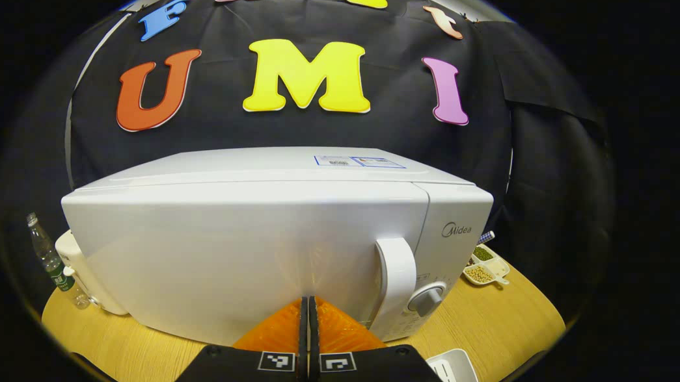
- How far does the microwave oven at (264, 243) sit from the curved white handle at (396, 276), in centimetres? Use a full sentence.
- Going straight from the curved white handle at (396, 276) to the microwave oven at (264, 243) covers 7.8 cm.
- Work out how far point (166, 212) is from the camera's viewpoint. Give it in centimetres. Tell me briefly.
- Point (166, 212) appears at a camera distance of 8.9 cm.
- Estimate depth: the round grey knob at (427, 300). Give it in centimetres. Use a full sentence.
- The round grey knob at (427, 300) sits 14.5 cm from the camera.
